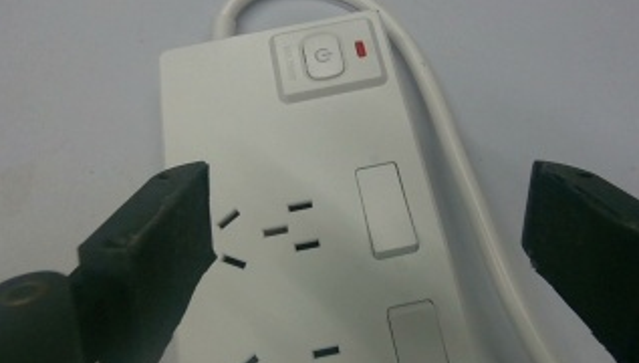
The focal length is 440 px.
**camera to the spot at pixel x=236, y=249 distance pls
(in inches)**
around 5.5in

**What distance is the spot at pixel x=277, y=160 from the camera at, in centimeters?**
around 14.6cm

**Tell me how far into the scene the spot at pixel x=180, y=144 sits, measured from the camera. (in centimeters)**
around 15.2cm

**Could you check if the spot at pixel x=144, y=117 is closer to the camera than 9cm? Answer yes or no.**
no

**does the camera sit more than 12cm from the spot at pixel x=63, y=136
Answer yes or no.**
yes

